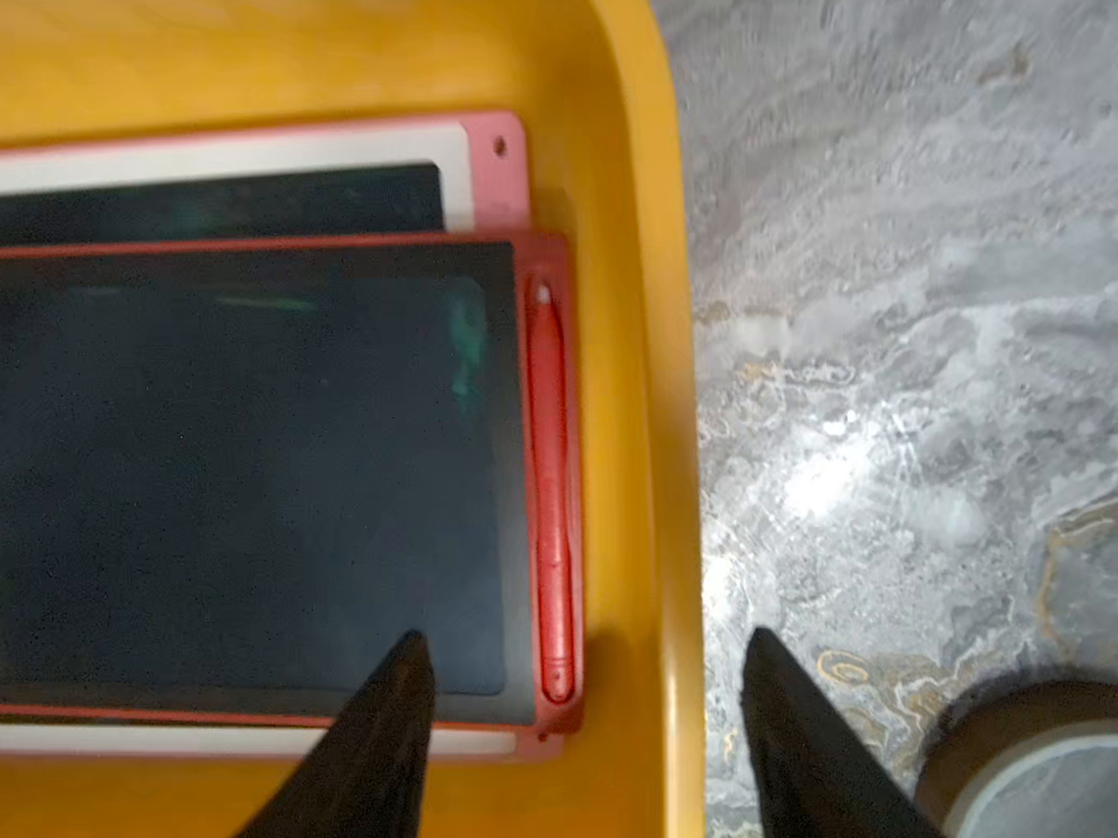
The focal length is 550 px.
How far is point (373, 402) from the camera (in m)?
0.159
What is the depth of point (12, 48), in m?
0.148
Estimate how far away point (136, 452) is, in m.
0.167
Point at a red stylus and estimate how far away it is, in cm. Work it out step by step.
Pixel: (547, 351)
Opposite edges: (544, 281), (558, 703)
Apparent size = sqrt((558 - 544)^2 + (703 - 281)^2) = 422 px
Real size: about 12.1 cm
Depth = focal length * real size / apparent size = 550 * 12.1 / 422 = 15.8 cm
